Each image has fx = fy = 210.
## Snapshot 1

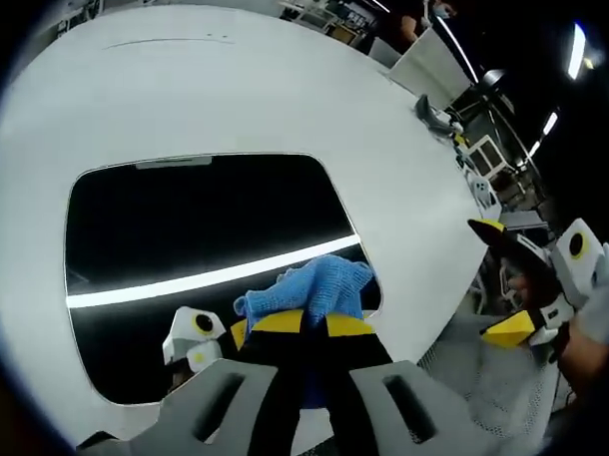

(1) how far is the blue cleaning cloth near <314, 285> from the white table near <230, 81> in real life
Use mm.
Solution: 271 mm
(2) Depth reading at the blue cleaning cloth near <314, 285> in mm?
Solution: 121 mm
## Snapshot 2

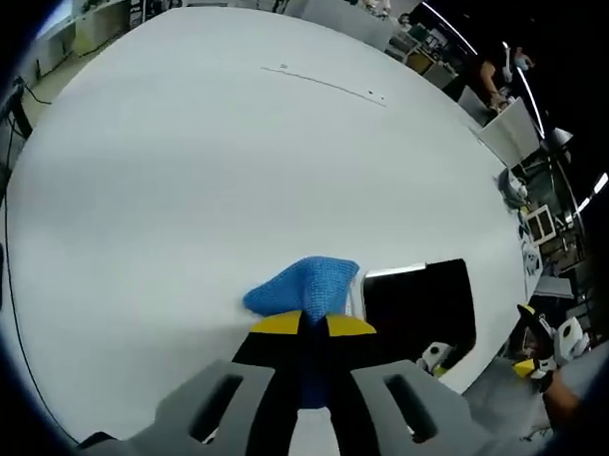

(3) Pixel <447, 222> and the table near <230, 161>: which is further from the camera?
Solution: Pixel <447, 222>
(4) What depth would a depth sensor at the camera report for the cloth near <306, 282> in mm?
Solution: 126 mm
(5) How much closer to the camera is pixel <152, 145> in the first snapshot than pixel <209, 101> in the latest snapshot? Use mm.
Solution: 93 mm
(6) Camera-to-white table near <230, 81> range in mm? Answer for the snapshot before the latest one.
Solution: 220 mm
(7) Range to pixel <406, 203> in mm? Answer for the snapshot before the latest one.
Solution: 268 mm
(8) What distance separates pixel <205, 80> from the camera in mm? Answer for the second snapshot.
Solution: 245 mm
